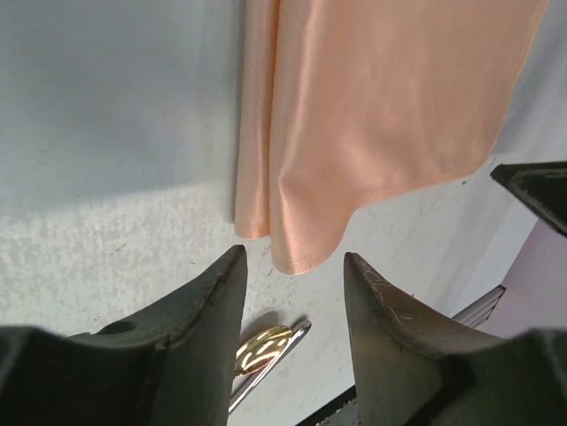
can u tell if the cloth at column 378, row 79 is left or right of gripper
right

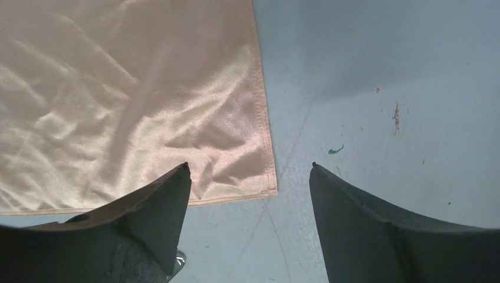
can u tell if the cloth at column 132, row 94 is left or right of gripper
left

